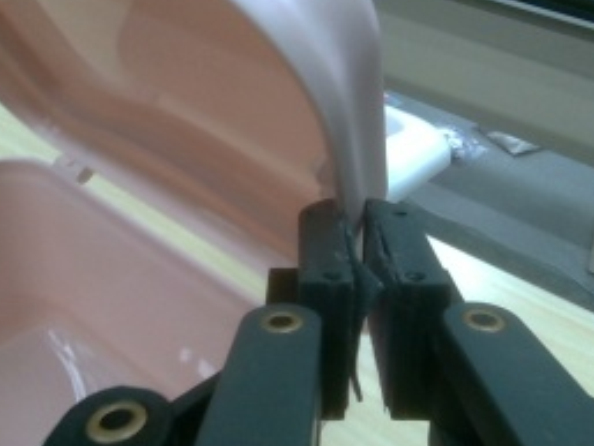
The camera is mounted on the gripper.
Prompt: For the spot at pixel (463, 72) and the spot at pixel (523, 299), which is farther from the camera?
Response: The spot at pixel (463, 72)

Prompt: What is the distance between the camera and the spot at pixel (551, 195)? No need to be exact.
Response: 6 feet

Prompt: What's the distance from my viewpoint to the spot at pixel (498, 128)? No need to be exact.
Response: 5 feet

Prompt: Camera-to-spot at pixel (479, 112) range? No need to be exact.
Response: 5 feet

